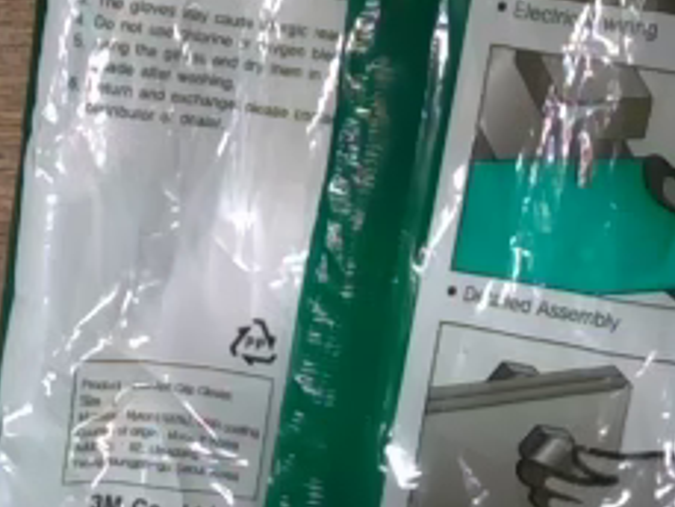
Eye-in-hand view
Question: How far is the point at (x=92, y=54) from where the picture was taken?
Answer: 0.154m

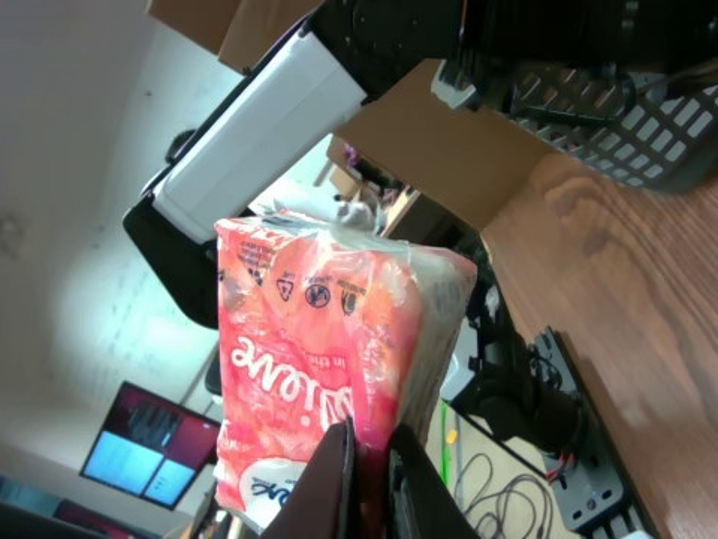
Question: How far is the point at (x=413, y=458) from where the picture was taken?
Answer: 0.076m

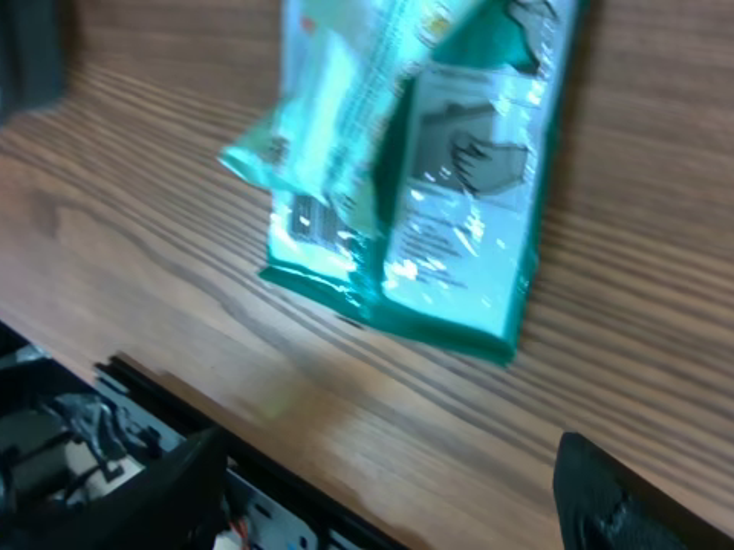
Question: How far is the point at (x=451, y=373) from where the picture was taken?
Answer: 0.245m

